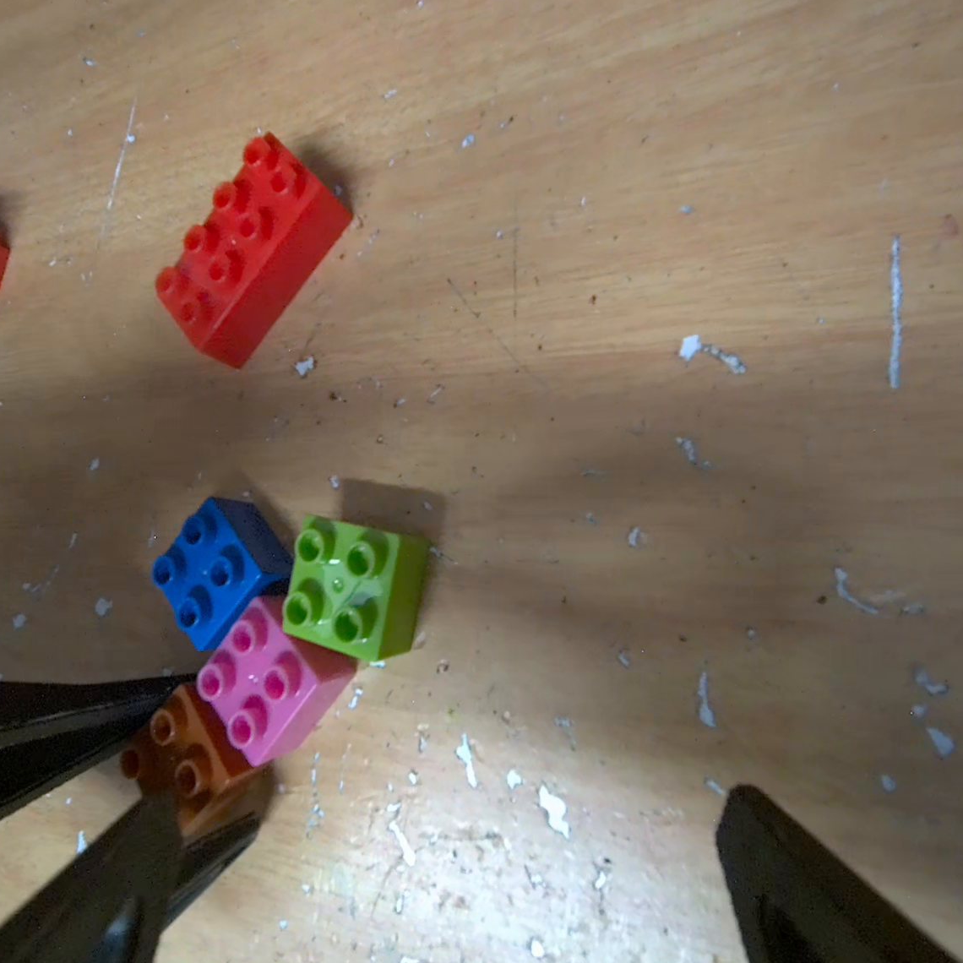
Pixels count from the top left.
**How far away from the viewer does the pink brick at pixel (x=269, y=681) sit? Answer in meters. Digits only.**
0.155

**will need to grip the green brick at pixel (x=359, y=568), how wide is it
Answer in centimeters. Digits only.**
3.6

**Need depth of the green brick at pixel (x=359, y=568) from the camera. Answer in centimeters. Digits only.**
14.8

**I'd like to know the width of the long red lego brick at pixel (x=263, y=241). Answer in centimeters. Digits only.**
3.6

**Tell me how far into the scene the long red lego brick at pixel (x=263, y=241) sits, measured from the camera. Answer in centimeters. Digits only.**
17.7

